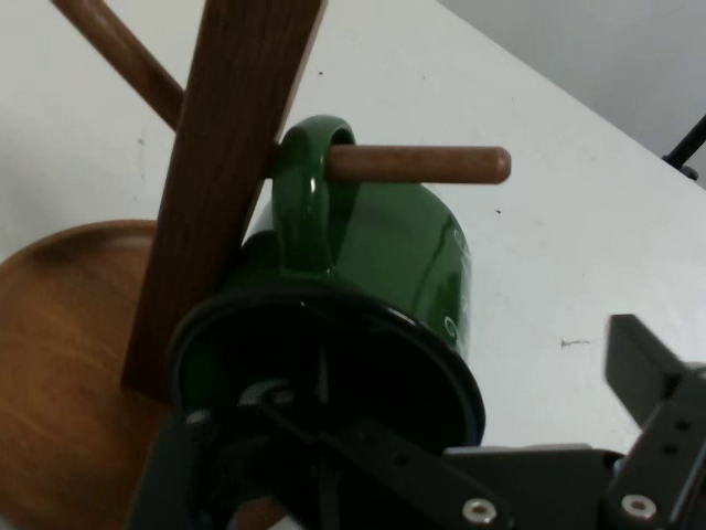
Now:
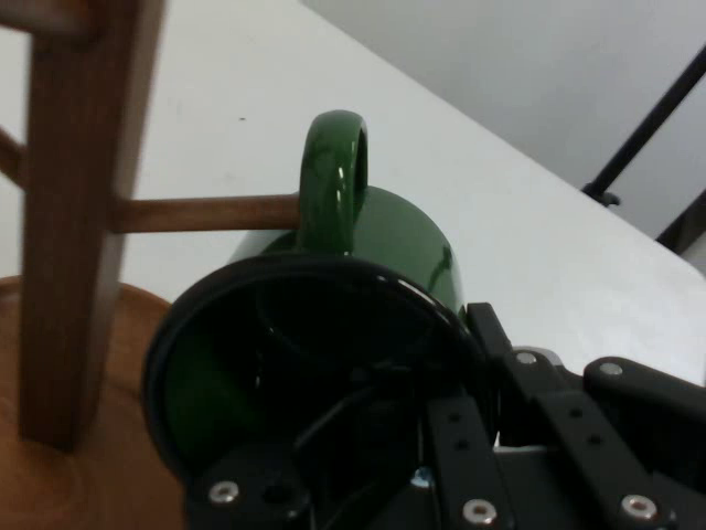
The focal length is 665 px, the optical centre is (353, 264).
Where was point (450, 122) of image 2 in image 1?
[531, 83]
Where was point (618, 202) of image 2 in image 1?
[695, 176]
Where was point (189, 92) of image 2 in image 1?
hidden
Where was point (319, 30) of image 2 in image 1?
out of view
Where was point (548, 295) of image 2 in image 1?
[636, 266]
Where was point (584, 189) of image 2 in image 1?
[664, 158]
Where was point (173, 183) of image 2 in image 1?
hidden
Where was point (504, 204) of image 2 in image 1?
[589, 171]
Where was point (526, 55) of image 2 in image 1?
[601, 20]
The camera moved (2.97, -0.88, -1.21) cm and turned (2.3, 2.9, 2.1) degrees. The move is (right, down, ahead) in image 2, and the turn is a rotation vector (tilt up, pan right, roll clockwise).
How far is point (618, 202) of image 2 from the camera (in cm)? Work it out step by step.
Match in image 1: (695, 176)
Lens distortion: small
With the camera's turn undone = (695, 176) rotated by (-2.3, -2.9, -2.1) degrees = (649, 193)
Parallax in x = 649 - 618 = 31 px
Pixels from centre = 649 - 353 = 296 px
Depth = (focal length × move right - pixels from centre × move ahead) / parallax = (665 × 2.97 - 296 × (-1.21)) / 31 = (1975.05 - (-358.16)) / 31 = 2333.21 / 31 = 75.3 cm
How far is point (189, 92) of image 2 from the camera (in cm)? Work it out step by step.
Match in image 1: hidden, so can't triangulate
Depth by eye ≈ 46.9 cm
